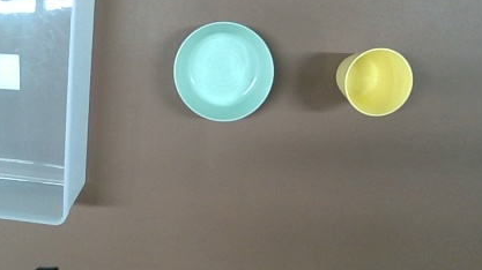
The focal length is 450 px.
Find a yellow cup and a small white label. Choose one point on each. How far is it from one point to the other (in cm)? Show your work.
Yellow cup: at (373, 76), depth: about 57.5 cm
Small white label: at (6, 64), depth: about 58.0 cm
Offset across the image: about 47.6 cm
Depth offset = 58.0 - 57.5 = 0.5 cm
Distance = sqrt(offset across the image^2 + depth offset^2) = sqrt(47.6^2 + 0.5^2) = 47.6 cm
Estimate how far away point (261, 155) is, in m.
0.60
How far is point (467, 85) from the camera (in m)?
0.58
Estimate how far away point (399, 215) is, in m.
0.62
